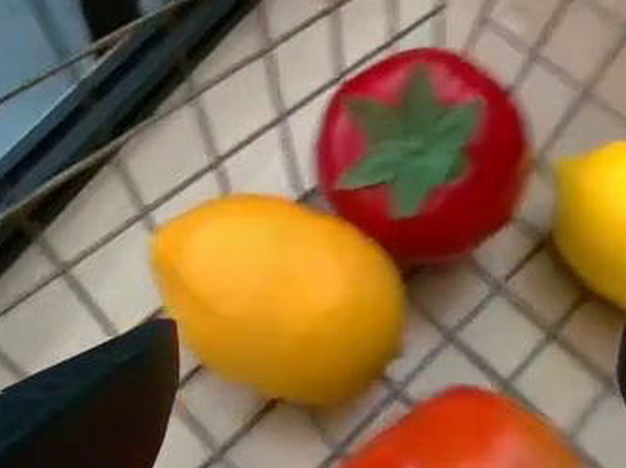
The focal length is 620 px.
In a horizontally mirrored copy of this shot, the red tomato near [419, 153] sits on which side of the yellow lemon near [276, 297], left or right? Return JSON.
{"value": "left"}
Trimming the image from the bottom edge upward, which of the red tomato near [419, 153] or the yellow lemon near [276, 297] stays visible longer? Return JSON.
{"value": "the red tomato"}
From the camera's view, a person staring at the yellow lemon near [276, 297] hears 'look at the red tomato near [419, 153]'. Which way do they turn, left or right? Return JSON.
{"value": "right"}
